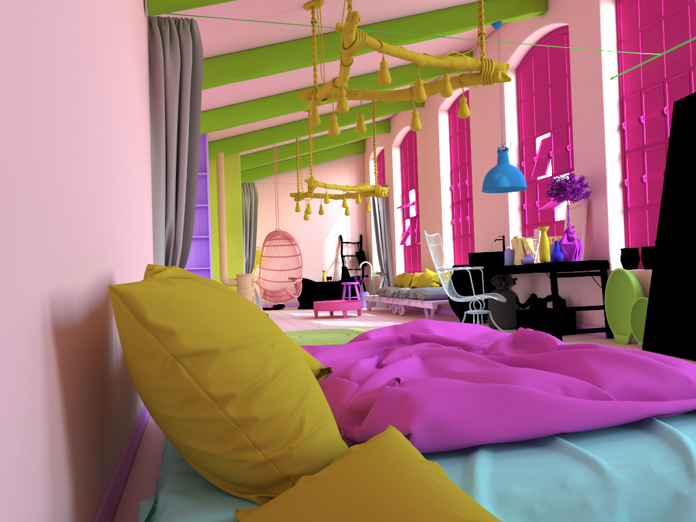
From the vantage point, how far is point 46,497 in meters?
1.18

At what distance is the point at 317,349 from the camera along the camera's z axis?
2.94 metres

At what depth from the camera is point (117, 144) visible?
2466 millimetres

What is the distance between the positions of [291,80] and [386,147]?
5697 millimetres

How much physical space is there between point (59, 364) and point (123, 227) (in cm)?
136

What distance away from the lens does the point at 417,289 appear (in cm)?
974

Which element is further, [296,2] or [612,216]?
[612,216]

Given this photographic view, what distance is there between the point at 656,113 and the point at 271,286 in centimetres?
1021

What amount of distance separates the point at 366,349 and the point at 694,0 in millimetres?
4860

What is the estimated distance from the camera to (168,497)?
5.02 ft

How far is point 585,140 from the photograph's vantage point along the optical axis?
21.7 feet

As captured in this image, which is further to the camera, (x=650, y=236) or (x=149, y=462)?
(x=650, y=236)

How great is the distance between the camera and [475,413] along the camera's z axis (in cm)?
175

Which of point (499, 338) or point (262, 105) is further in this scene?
point (262, 105)

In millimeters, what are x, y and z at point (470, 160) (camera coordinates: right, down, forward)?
(2005, -1762, 9905)

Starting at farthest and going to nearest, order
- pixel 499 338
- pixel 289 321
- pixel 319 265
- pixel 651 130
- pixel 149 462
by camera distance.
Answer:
pixel 319 265
pixel 289 321
pixel 651 130
pixel 499 338
pixel 149 462

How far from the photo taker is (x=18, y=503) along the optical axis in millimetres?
999

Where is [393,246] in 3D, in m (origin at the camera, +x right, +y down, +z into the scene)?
(1.00, -0.47, 13.16)

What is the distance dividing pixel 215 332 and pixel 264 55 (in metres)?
5.57

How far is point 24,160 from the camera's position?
43.5 inches

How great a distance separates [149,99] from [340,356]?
279cm

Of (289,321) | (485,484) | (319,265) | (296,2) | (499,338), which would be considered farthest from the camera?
(319,265)

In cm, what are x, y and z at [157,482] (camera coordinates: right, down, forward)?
(-58, 65, 183)
